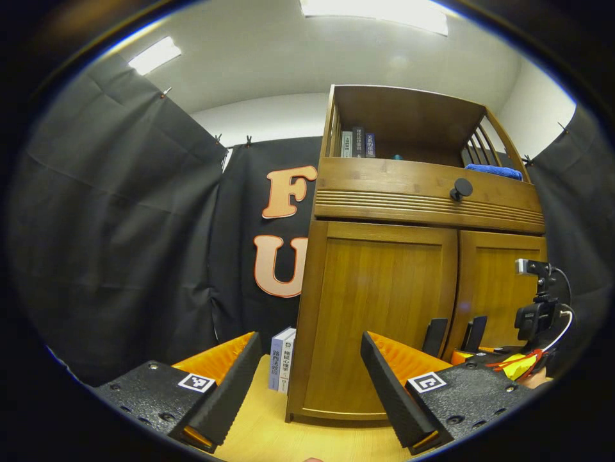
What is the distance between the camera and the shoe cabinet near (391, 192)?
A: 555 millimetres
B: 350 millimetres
B
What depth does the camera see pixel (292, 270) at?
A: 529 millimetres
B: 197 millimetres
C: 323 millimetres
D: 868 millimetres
D
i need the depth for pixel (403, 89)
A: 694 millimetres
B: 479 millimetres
B
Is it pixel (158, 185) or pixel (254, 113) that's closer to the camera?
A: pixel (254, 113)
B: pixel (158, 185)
B
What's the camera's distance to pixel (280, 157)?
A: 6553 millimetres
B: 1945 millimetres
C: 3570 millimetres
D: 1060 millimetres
D
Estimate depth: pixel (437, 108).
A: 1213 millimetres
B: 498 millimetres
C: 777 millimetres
B
